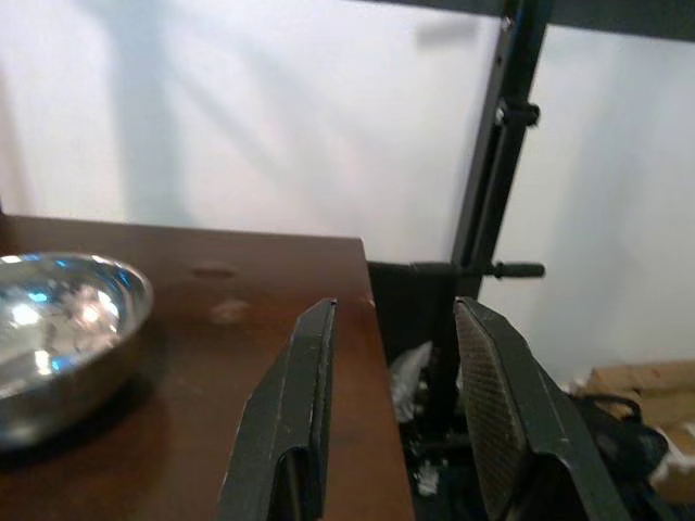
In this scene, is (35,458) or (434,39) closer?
(35,458)

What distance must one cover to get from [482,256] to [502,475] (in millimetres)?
689

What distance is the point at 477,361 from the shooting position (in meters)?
0.091

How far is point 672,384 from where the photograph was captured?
95.3cm

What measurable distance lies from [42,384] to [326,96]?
664 millimetres

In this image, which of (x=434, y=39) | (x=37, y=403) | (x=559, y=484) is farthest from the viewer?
(x=434, y=39)

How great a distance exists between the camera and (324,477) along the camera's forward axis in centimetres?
7.7

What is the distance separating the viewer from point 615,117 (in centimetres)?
82.1

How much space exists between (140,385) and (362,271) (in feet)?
0.850

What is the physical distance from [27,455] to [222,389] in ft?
0.364

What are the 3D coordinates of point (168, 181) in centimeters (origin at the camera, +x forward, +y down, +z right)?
(83.3, -13.3, -34.3)

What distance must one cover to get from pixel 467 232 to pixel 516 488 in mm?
680

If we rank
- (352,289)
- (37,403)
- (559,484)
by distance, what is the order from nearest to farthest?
(559,484), (37,403), (352,289)

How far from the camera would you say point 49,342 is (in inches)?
11.89

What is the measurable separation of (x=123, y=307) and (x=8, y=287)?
8.1 cm

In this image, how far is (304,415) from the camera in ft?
0.232

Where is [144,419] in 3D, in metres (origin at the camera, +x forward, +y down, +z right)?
(0.273, 0.105, -0.128)

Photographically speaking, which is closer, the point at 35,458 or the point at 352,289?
the point at 35,458

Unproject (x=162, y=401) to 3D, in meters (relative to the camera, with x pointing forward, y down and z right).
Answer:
(0.289, 0.099, -0.124)

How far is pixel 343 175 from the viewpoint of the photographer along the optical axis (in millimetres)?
840

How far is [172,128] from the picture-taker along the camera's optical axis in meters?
0.790

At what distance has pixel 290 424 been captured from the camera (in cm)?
6.9
